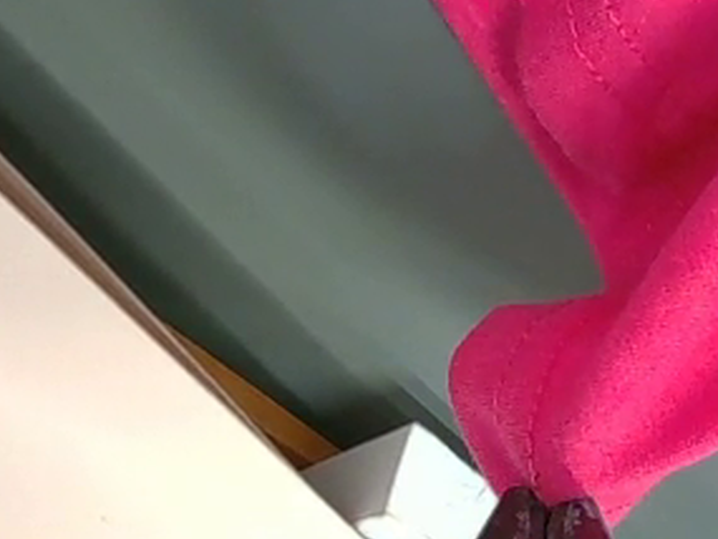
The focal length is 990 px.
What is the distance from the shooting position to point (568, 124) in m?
0.167

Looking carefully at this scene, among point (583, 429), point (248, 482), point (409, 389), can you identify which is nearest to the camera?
point (583, 429)

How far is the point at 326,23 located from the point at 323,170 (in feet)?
0.102

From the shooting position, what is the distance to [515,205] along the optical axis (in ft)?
0.631

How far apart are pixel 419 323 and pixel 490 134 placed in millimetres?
54

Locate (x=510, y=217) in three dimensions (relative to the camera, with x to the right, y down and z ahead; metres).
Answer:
(0.030, -0.010, 0.195)

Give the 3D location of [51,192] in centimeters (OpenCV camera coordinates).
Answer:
(-6.2, -1.5, 21.9)

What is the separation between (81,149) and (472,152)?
0.256 feet

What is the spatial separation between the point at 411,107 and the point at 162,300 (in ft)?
0.271

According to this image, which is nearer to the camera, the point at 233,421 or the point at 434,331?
the point at 233,421

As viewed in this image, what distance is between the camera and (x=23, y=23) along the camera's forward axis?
19.2 centimetres

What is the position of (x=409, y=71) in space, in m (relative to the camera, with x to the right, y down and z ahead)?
(0.009, -0.034, 0.179)

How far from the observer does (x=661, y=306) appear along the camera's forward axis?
136mm

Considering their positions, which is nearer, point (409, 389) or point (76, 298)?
point (76, 298)

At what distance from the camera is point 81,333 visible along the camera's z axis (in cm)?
19.2

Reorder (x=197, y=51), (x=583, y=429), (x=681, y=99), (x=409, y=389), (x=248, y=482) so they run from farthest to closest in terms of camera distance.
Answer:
(x=409, y=389), (x=248, y=482), (x=197, y=51), (x=681, y=99), (x=583, y=429)

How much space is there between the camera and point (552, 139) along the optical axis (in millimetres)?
172

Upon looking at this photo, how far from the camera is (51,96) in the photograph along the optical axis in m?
0.202

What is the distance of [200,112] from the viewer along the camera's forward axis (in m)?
0.196

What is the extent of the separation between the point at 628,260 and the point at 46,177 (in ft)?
0.392

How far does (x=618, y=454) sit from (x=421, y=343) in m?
0.094

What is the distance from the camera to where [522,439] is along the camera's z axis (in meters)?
0.139
